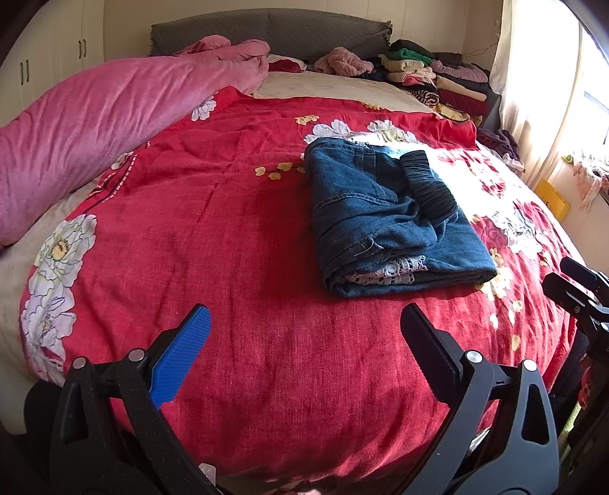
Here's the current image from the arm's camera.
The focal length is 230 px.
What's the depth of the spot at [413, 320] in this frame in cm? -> 9.7 centimetres
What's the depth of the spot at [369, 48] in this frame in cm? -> 144.5 centimetres
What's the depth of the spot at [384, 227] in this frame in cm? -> 15.4 centimetres
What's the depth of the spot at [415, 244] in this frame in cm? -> 15.5 centimetres
